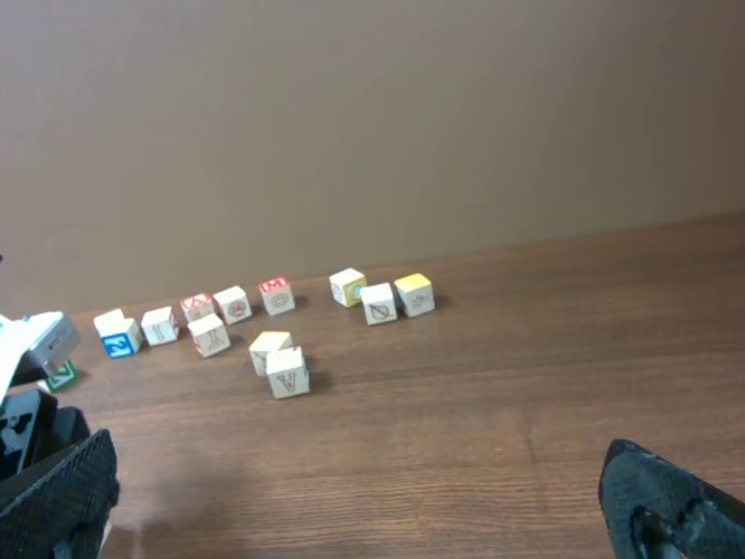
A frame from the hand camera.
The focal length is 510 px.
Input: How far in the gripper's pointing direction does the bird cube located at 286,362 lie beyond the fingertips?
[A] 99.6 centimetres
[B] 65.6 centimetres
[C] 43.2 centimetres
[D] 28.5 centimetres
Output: D
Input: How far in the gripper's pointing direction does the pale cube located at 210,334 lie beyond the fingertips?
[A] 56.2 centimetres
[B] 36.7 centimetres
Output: B
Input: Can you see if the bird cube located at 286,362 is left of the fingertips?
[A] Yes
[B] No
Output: A
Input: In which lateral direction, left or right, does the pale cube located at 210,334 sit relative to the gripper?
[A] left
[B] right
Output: A
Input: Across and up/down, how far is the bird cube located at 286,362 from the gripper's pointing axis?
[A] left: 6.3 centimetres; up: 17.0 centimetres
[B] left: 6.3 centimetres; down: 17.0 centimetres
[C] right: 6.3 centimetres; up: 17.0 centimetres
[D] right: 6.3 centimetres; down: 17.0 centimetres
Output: B
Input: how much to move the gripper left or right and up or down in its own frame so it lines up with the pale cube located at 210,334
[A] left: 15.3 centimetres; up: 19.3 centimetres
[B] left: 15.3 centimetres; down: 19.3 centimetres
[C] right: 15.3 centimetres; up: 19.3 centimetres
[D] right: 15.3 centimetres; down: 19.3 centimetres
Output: B
